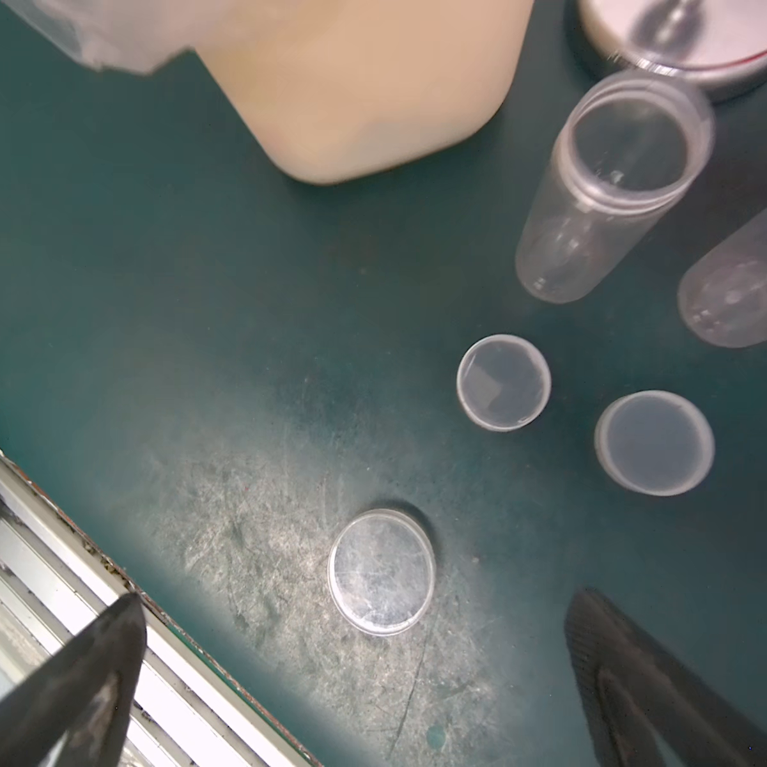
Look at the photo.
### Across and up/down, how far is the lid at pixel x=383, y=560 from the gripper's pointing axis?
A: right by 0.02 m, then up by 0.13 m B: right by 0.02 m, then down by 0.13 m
B

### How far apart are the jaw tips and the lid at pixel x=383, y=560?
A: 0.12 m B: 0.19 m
B

